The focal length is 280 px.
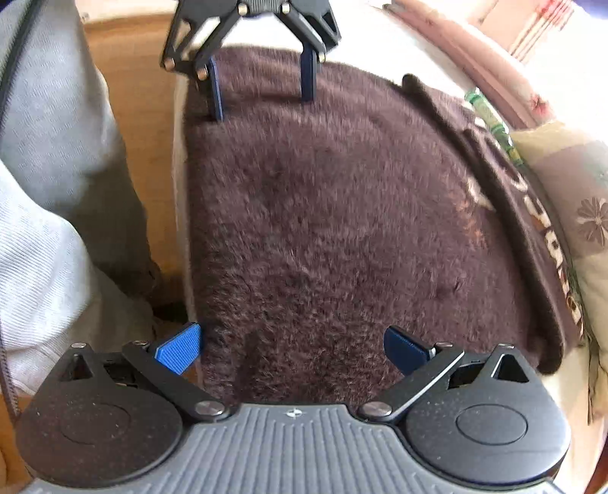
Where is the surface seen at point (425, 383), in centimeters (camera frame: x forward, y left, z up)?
(6.6, -3.6, -3.4)

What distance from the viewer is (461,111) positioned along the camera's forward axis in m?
0.341

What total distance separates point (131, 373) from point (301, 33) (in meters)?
0.234

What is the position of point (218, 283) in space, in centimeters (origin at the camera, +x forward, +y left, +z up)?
(14.0, 3.8, -1.2)

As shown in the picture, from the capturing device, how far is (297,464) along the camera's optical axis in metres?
0.041

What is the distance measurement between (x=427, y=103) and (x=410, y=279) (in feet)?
0.940

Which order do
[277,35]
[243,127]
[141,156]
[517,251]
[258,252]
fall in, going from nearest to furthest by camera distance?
1. [258,252]
2. [243,127]
3. [517,251]
4. [277,35]
5. [141,156]

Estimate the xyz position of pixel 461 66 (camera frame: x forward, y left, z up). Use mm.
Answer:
(649, -564, 648)

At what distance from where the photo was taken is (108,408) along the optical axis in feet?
0.157

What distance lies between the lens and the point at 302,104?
22.6cm

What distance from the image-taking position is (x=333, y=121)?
22.9 centimetres

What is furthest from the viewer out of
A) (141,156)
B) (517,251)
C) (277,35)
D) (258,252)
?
(141,156)

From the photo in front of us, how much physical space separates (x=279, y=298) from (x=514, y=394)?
0.116m

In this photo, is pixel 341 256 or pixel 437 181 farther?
pixel 437 181

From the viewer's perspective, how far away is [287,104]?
0.719 feet

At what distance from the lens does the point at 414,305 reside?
0.560 ft

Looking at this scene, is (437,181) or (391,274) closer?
(391,274)

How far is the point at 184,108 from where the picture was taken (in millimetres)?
188

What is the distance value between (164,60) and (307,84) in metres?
0.126

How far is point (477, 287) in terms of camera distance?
201 millimetres

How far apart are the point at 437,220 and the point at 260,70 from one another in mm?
223

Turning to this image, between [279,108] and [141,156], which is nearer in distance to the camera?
[279,108]
